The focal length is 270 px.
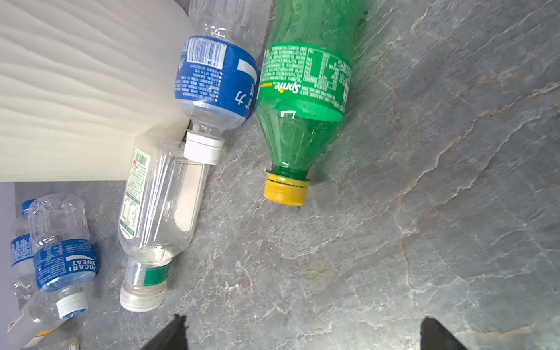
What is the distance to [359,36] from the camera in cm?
20.1

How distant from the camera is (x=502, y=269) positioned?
141mm

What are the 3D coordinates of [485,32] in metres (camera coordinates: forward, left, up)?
(0.153, -0.125, 0.081)

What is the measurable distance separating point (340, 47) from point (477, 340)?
18.2 cm

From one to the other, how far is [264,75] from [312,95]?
0.04 metres

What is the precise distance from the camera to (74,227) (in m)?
0.42

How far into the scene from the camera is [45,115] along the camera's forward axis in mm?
218

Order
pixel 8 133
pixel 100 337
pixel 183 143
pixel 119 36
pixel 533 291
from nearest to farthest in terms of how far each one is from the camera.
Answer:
pixel 533 291 < pixel 8 133 < pixel 119 36 < pixel 183 143 < pixel 100 337

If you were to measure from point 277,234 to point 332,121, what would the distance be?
107 mm

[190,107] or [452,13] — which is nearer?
[452,13]

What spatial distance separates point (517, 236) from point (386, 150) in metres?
0.09

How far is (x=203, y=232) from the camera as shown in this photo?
291 millimetres

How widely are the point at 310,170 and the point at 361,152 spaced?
0.04 metres

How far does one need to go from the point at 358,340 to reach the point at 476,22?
0.21 meters

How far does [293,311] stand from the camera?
21.9 centimetres

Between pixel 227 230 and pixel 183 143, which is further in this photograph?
pixel 183 143

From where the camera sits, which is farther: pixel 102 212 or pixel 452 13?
pixel 102 212

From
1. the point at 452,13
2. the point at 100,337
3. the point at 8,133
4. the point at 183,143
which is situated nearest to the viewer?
the point at 452,13

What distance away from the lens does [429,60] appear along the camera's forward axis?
0.560 ft

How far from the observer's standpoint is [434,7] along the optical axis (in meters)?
0.17

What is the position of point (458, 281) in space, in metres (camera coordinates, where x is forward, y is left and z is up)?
(0.152, -0.108, -0.061)

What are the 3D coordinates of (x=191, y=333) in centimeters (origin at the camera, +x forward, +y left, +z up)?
(29.1, 9.2, -15.7)

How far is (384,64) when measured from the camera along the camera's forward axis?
18.8 cm
